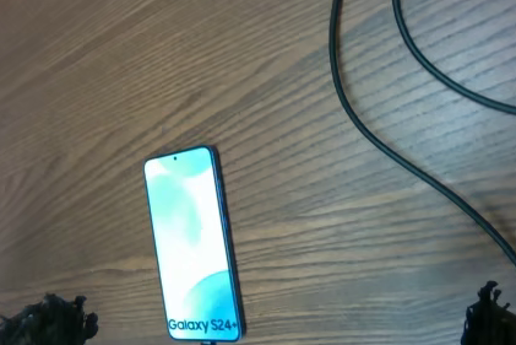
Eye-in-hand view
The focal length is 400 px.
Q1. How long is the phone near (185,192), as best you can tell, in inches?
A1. approx. 6.2 in

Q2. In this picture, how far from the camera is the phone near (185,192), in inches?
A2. approx. 13.0 in

